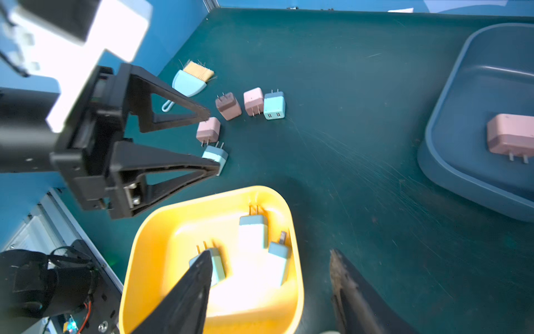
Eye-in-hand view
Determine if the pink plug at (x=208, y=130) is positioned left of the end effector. Yes.
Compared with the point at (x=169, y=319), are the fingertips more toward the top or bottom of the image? Top.
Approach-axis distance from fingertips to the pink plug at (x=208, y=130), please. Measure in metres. ~0.31 m.
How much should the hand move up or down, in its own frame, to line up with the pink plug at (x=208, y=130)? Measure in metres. Down 0.04 m.
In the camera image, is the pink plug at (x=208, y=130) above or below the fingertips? Above.
